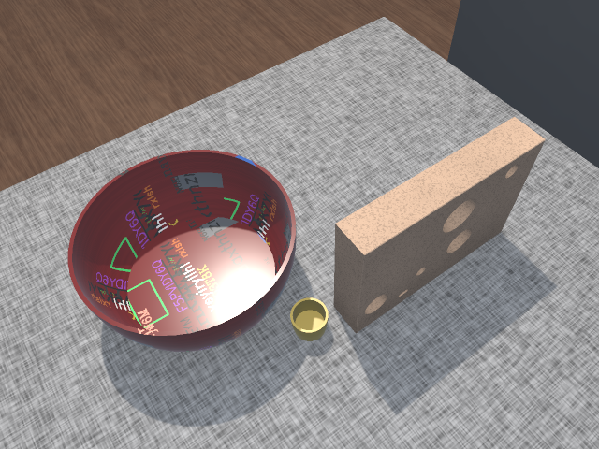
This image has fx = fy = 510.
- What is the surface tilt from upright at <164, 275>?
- 90°
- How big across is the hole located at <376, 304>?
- 2 cm
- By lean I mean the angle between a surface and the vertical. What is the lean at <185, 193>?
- 19°
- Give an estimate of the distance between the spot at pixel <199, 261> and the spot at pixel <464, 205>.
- 23 cm
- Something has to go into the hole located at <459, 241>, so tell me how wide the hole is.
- 3 cm
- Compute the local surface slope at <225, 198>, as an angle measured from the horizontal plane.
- 66°
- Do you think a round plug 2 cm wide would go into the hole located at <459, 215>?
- yes
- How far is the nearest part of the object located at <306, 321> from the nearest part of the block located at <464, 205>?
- 1 cm
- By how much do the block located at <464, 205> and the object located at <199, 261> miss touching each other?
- 3 cm
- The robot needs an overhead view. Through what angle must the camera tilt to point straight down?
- 36°
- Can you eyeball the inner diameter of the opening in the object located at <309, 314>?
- 3 cm
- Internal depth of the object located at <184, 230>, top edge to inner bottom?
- 7 cm
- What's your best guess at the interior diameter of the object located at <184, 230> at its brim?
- 17 cm
